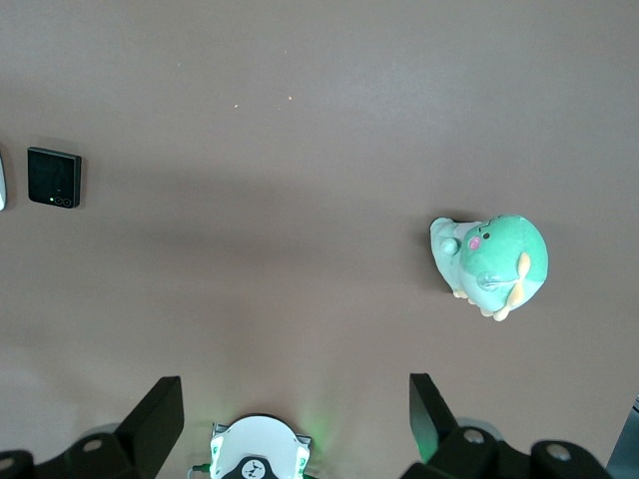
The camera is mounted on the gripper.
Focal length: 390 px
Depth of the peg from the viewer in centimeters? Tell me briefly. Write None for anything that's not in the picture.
None
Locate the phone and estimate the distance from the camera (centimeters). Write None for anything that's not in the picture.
(53,177), 59.0 centimeters
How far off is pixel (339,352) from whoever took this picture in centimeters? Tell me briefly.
That's 68.6 centimeters.
